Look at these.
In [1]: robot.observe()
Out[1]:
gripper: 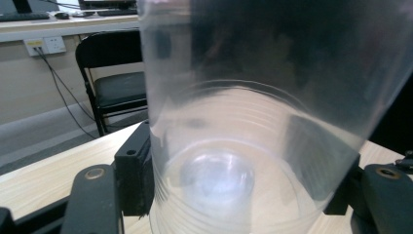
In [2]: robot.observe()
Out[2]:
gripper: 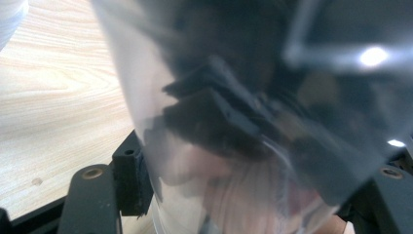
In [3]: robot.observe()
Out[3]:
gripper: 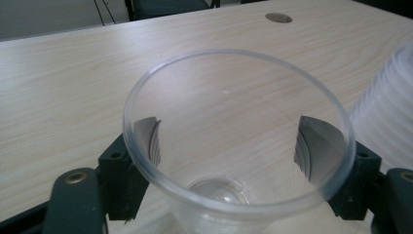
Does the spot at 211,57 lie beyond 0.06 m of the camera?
Yes.

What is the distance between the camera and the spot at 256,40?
0.31 m.

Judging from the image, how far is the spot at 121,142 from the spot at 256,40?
0.28 m.

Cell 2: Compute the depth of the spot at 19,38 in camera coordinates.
0.22 m.

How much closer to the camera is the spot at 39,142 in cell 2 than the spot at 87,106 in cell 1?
1.20 m.

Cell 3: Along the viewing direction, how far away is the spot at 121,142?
0.08 m.

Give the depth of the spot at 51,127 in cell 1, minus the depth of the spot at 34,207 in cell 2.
1.13 m.

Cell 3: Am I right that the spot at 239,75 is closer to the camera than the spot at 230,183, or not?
Yes.

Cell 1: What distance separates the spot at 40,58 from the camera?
1.12 m.

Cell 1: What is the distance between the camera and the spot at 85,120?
1.41 m.

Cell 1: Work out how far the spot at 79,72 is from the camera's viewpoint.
1.27 m.

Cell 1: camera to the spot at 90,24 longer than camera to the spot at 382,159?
Yes.

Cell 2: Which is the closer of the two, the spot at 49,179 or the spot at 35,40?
The spot at 49,179.

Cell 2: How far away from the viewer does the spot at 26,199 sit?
0.15 m.

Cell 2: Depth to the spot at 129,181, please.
0.07 m.

